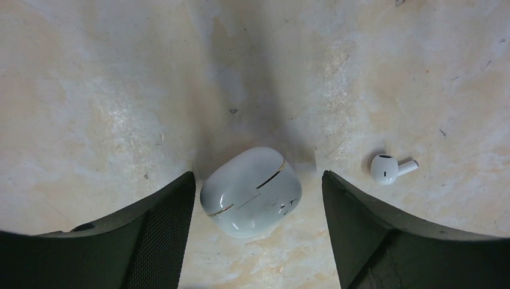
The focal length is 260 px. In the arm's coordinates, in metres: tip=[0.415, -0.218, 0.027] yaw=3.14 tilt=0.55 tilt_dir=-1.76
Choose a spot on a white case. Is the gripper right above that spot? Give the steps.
White case: pixel (251, 191)
Spot straight below the gripper: (259, 178)
Error right in the image ≈ -0.006 m
Error up in the image ≈ 0.002 m
Image right, in the arm's axes = (cos(yaw), sin(yaw)) = (cos(3.14), sin(3.14)) = (-1.000, 0.002)
Image up, in the arm's axes = (-sin(yaw), cos(yaw)) = (-0.002, -1.000)
Move = error right * image right + error up * image up = -0.006 * (-1.000, 0.002) + 0.002 * (-0.002, -1.000) = (0.006, -0.002) m
Target = tip + move = (0.415, -0.218) + (0.006, -0.002) = (0.421, -0.220) m
Length of the move = sqrt(0.006^2 + (-0.002)^2) = 0.006 m
Lined up (within 0.02 m)? 0.006 < 0.02, so yes
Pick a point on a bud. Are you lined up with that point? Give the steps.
Bud: pixel (390, 168)
Spot straight below the gripper: (259, 178)
Error right in the image ≈ 0.077 m
Error up in the image ≈ 0.004 m
Image right, in the arm's axes = (cos(yaw), sin(yaw)) = (cos(3.14), sin(3.14)) = (-1.000, 0.002)
Image up, in the arm's axes = (-sin(yaw), cos(yaw)) = (-0.002, -1.000)
Move = error right * image right + error up * image up = 0.077 * (-1.000, 0.002) + 0.004 * (-0.002, -1.000) = (-0.077, -0.004) m
Target = tip + move = (0.415, -0.218) + (-0.077, -0.004) = (0.338, -0.222) m
Length of the move = sqrt((-0.077)^2 + (-0.004)^2) = 0.077 m
Lined up (within 0.02 m)? 0.077 >= 0.02, so no
